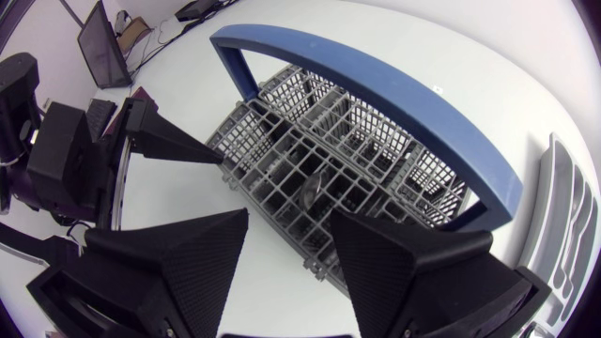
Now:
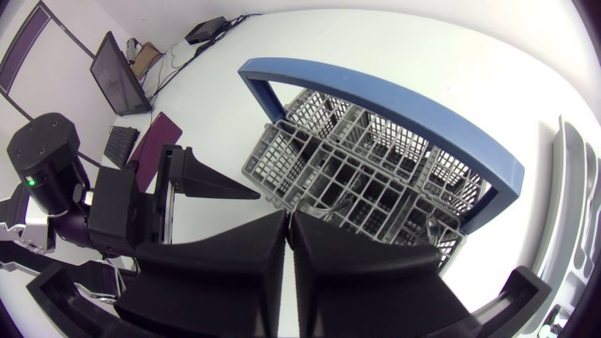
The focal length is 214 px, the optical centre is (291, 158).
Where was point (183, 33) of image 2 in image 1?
[174, 9]
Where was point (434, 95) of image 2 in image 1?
hidden
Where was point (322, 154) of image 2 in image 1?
[291, 140]
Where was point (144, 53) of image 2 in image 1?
[133, 28]
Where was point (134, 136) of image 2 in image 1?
[112, 110]
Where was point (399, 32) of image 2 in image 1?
[394, 29]
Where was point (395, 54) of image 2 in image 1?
[387, 50]
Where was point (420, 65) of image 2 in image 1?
[411, 63]
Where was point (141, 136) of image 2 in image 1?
[118, 111]
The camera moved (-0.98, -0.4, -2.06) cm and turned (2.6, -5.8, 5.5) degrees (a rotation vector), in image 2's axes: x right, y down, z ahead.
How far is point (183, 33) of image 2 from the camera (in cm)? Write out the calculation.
In image 1: (174, 9)
Lens distortion: too large to triangulate
Depth by eye ≈ 113.3 cm
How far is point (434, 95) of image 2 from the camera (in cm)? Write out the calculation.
In image 1: hidden, so can't triangulate
Depth by eye ≈ 30.0 cm
